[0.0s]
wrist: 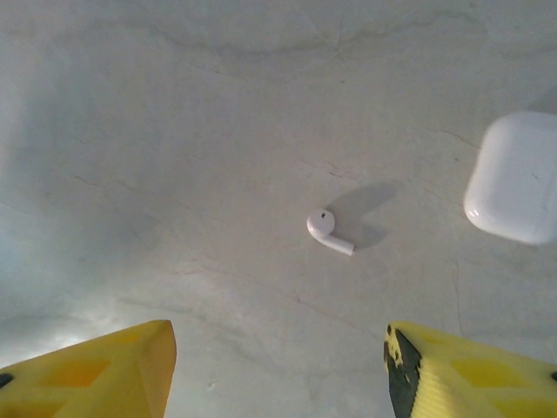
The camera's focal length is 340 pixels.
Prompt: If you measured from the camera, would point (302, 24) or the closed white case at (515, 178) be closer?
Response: closed white case at (515, 178)

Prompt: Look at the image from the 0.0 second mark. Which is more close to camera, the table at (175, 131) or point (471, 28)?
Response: point (471, 28)

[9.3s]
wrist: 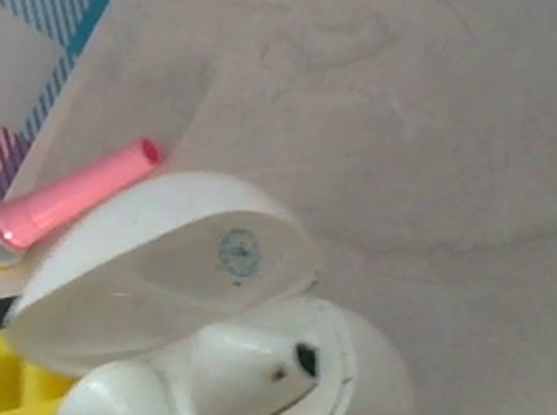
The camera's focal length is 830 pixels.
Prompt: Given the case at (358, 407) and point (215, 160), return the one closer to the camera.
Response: case at (358, 407)

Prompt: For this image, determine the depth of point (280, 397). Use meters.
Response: 0.096

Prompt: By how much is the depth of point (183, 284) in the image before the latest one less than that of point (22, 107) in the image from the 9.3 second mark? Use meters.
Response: 0.483

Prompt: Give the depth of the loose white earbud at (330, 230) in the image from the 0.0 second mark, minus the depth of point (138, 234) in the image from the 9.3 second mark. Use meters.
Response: 0.099

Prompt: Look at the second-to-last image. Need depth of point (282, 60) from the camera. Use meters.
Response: 0.206

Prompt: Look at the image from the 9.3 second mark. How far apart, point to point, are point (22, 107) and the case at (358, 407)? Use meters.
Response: 0.678

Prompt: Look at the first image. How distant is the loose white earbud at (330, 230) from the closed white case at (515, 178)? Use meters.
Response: 0.093

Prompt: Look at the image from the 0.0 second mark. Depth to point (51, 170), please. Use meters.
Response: 0.270

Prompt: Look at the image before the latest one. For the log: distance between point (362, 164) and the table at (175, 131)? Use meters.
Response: 0.126

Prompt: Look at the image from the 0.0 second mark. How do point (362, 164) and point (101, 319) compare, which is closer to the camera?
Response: point (362, 164)

